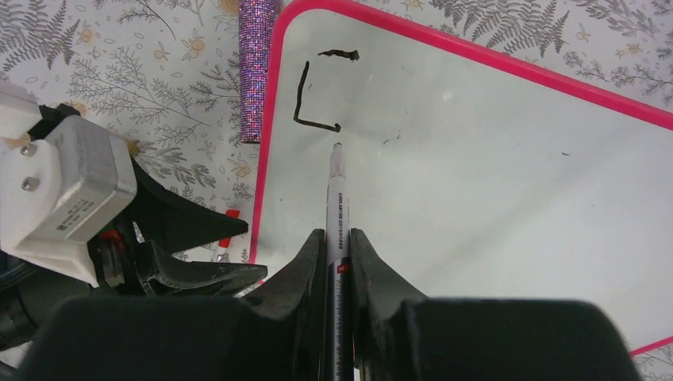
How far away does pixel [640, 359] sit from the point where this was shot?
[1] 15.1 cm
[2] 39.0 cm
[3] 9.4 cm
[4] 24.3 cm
2
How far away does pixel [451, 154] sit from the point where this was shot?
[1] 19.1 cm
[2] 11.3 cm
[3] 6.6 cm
1
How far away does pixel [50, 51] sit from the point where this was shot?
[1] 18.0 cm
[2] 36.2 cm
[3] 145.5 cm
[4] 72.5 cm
2
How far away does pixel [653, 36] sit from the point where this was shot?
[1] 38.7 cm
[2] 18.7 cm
1
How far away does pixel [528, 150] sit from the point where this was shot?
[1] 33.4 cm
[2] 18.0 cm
2
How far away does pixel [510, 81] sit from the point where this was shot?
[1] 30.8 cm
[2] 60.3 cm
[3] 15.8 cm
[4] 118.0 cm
3
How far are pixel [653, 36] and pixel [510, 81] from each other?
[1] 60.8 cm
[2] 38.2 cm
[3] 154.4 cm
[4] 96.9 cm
2
